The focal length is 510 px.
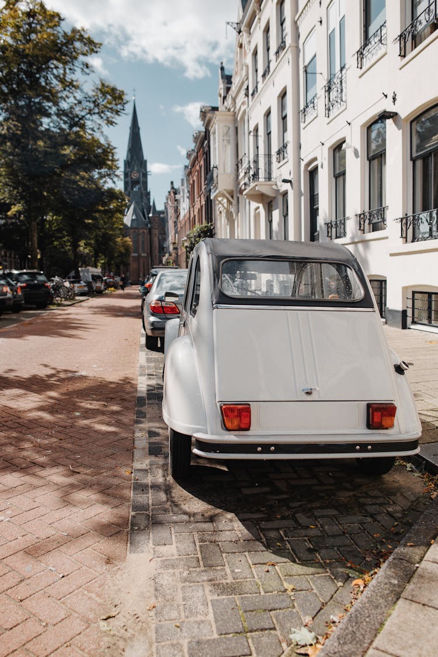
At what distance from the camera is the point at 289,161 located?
63.8 feet

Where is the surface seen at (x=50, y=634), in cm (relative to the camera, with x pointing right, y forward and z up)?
(-78, 238, -142)

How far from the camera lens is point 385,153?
1284 centimetres

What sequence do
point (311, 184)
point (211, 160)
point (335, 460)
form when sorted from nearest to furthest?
point (335, 460) < point (311, 184) < point (211, 160)

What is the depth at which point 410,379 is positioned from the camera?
705cm

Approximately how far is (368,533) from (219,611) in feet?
4.12

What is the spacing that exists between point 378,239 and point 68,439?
1021 cm

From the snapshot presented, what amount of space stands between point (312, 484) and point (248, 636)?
1928mm

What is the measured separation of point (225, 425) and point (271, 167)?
20391 millimetres

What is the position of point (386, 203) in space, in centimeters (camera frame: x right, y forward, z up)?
(410, 1255, 305)

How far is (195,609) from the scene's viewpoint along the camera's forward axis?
257cm

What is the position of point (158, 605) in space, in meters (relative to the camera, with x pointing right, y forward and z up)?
(-0.31, 2.61, -1.40)

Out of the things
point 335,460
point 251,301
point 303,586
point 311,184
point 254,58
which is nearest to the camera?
point 303,586

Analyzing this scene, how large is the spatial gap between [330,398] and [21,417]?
155 inches

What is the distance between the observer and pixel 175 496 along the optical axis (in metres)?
3.92

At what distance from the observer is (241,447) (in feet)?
11.4

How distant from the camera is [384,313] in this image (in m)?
13.5

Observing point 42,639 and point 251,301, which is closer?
point 42,639

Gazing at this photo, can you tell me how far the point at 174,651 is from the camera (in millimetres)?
2277

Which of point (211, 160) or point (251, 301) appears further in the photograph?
point (211, 160)

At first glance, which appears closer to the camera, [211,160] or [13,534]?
[13,534]

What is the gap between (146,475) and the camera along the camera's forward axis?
4.30 meters

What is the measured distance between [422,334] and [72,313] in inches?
606
